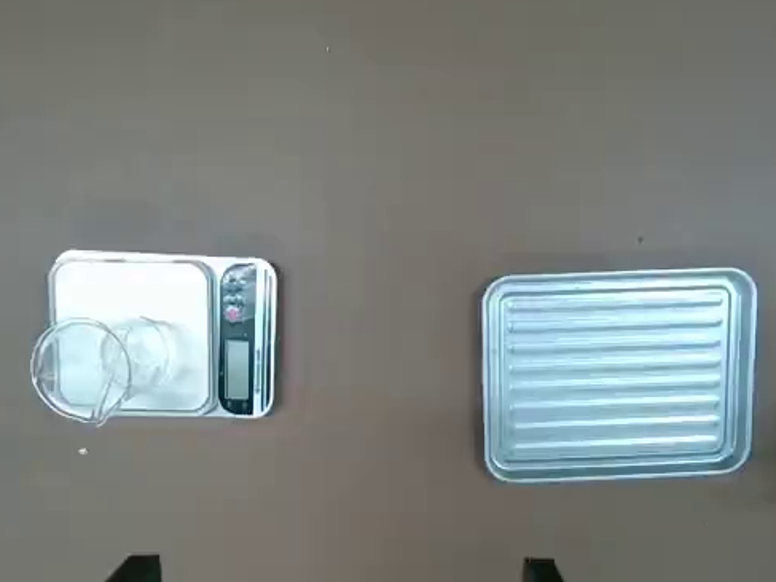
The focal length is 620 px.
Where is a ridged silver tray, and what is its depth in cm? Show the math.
Location: (619, 373)
Opposite edges: (484, 379), (753, 371)
Size in pixels = sqrt((753 - 484)^2 + (379 - 371)^2) = 269 px
Real size ≈ 25.6 cm
Depth = focal length * real size / size in pixels = 620 * 25.6 / 269 = 59.0 cm
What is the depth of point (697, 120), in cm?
56.2
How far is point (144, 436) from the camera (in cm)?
59.8
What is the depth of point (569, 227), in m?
0.575
